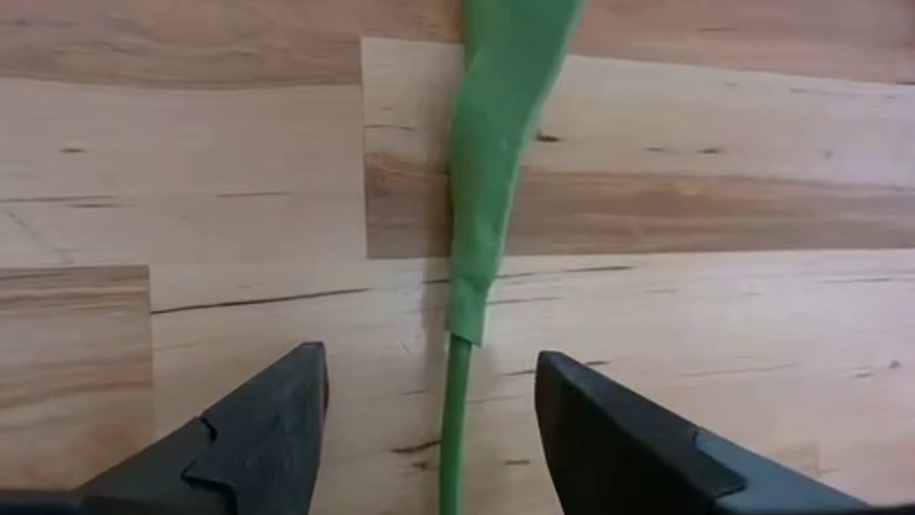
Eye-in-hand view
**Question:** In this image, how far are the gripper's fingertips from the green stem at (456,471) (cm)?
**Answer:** around 1.7 cm

